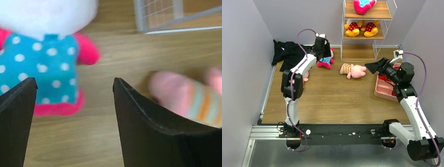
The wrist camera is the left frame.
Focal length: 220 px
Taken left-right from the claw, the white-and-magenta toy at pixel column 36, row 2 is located 35 mm to the left.
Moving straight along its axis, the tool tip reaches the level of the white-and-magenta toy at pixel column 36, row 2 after 82 mm.
